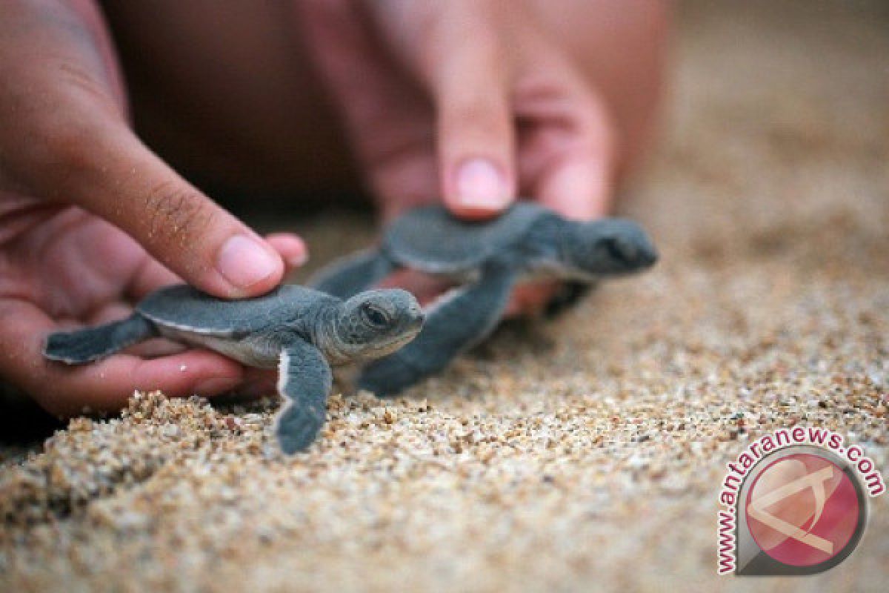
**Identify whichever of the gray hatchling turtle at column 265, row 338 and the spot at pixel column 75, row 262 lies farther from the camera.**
the spot at pixel column 75, row 262

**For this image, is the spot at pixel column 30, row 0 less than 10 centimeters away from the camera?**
no

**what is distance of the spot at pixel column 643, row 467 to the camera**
around 18.3 centimeters

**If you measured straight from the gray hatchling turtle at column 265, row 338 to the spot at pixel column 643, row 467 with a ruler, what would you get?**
around 8.0 centimeters

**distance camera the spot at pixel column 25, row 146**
around 21.2 centimeters

